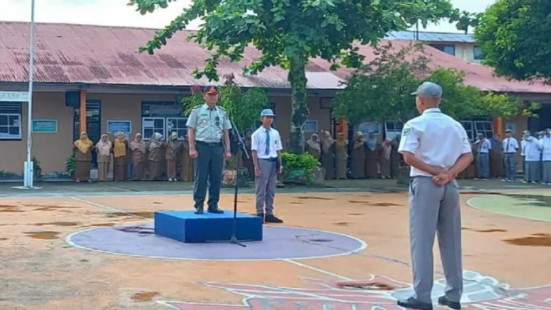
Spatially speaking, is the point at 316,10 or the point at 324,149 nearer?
the point at 316,10

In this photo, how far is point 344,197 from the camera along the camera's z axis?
18.4 metres

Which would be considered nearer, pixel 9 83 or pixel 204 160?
pixel 204 160

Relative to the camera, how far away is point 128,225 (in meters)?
12.0

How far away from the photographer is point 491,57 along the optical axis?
12.4m

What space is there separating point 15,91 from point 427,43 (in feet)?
41.7

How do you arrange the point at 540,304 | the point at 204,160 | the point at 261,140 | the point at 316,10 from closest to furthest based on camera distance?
1. the point at 540,304
2. the point at 204,160
3. the point at 261,140
4. the point at 316,10

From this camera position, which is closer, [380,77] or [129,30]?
[380,77]

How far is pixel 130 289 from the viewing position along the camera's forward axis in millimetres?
7016

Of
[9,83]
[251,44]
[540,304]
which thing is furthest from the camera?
[251,44]

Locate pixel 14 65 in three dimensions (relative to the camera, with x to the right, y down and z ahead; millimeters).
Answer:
(-7514, -2585, 23405)

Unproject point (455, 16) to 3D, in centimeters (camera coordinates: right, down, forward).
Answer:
(447, -343, 2012)

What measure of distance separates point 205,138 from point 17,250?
105 inches

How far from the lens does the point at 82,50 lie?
25.8 meters

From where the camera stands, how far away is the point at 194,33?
91.0 ft

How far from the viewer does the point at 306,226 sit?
12.3 metres

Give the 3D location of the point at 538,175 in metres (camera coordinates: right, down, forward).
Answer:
(5.38, 0.41, 16.63)

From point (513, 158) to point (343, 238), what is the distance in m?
16.3

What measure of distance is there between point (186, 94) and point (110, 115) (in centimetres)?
255

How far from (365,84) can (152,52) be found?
603cm

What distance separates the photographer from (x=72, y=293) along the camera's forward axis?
6.79 meters

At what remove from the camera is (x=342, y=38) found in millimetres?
20155

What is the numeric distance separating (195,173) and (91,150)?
13692 millimetres
